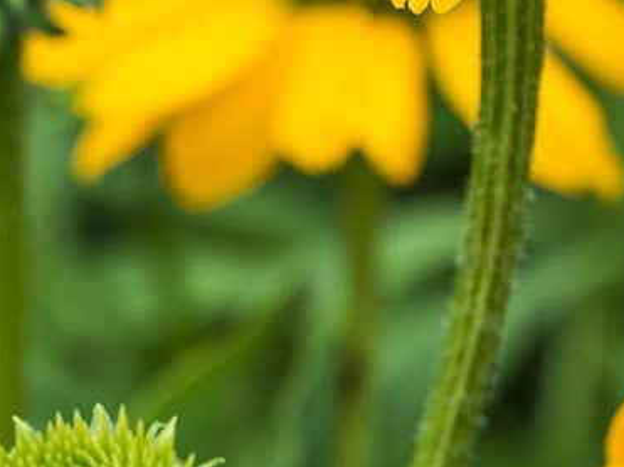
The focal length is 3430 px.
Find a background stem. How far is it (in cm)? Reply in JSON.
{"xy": [4, 225], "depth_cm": 34.0}
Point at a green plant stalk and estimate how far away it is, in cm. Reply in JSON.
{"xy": [349, 429], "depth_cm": 38.7}
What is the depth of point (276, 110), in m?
0.392
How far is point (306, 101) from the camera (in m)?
0.385
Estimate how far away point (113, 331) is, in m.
0.472
